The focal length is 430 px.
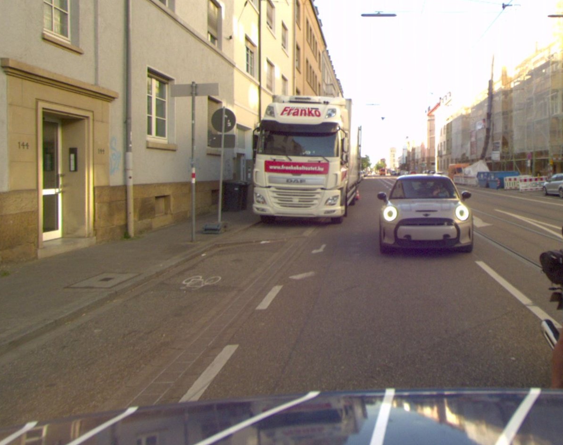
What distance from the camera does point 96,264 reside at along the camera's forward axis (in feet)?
27.1

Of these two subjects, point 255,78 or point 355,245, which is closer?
point 355,245

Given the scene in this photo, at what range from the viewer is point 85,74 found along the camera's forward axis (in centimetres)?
892

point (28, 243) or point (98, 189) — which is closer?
point (28, 243)

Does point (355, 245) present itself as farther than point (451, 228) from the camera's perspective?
Yes

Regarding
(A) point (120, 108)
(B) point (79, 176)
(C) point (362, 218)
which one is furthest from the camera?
(C) point (362, 218)

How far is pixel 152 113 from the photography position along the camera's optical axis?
11.6 meters

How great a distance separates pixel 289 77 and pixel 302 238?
1906cm

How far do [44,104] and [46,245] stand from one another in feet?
8.24

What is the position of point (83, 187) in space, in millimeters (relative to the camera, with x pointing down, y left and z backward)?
(-697, 3405, -9033)

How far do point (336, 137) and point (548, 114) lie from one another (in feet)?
87.7

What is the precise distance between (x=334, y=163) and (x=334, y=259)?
12.6 ft

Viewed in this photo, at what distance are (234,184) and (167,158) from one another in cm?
430

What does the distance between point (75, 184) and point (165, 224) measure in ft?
10.9

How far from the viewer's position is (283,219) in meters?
11.9

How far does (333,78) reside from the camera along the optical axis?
2260 inches

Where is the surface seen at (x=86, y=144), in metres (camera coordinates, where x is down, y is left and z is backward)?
(-1.50, 3.37, -8.94)

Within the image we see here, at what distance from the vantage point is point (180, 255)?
28.8 feet

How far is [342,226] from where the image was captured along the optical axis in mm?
12803

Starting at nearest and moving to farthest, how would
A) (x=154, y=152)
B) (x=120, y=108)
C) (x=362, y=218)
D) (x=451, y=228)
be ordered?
(x=451, y=228), (x=120, y=108), (x=154, y=152), (x=362, y=218)

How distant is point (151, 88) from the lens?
37.7ft

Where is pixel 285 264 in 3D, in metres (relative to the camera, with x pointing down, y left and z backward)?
(0.74, -0.18, -8.19)

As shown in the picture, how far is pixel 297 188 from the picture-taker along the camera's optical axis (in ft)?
38.2
